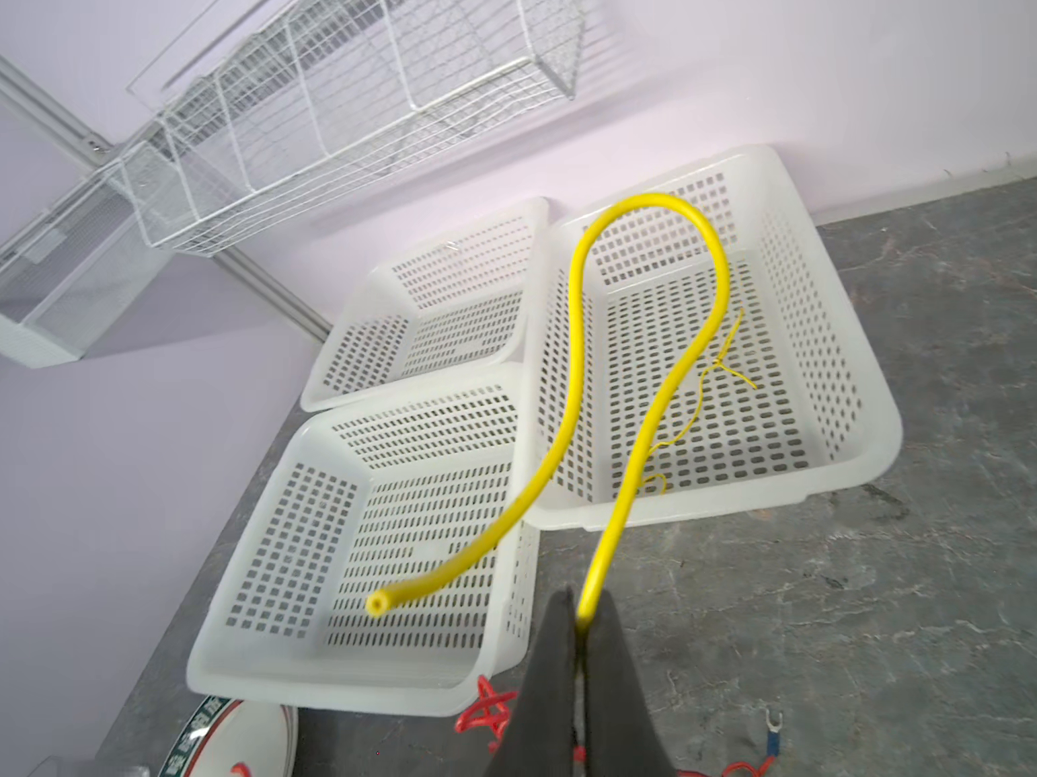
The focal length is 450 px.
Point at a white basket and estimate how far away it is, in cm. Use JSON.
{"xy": [391, 478], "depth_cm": 58.0}
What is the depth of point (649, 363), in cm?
48.9
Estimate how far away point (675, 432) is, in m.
0.432
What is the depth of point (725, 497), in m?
0.280
